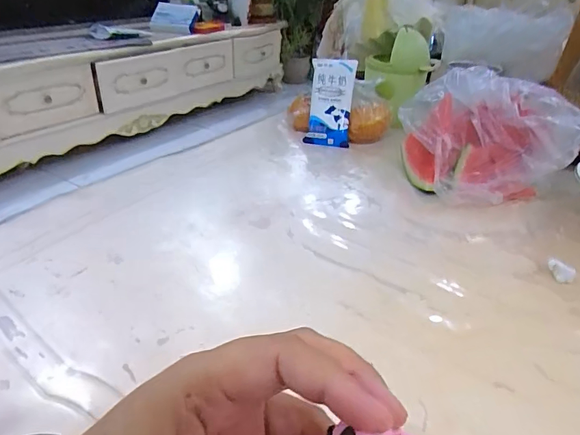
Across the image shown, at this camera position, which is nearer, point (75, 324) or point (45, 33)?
point (75, 324)

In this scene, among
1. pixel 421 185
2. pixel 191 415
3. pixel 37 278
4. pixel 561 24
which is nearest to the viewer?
pixel 191 415

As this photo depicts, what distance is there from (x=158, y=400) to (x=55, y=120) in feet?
6.19

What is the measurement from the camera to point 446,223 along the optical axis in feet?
1.95

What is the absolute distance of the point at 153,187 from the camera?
65.9cm

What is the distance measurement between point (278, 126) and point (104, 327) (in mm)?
600

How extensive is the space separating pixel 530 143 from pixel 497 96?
8.4 centimetres

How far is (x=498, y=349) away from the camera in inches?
15.81

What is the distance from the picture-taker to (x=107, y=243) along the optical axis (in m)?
0.52

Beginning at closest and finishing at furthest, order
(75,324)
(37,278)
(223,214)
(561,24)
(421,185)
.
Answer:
(75,324)
(37,278)
(223,214)
(421,185)
(561,24)

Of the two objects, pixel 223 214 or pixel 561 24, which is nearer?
pixel 223 214

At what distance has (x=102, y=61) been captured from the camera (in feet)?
5.81

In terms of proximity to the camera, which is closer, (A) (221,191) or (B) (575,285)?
(B) (575,285)

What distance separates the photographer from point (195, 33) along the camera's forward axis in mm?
2210

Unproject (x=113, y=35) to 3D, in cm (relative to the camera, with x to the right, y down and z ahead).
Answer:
(-79.0, -81.9, 192.8)

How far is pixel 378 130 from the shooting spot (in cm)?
83.3

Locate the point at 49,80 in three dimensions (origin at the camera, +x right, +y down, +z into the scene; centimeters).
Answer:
(-93.8, -53.6, 167.9)

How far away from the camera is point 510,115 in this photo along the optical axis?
608 mm

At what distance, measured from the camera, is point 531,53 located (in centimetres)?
87.7

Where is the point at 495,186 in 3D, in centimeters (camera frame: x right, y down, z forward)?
(29.6, -4.5, 61.4)

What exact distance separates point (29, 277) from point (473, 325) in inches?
18.25

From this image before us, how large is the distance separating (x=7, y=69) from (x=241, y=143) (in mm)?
1253

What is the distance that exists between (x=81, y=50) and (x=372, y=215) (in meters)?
1.63
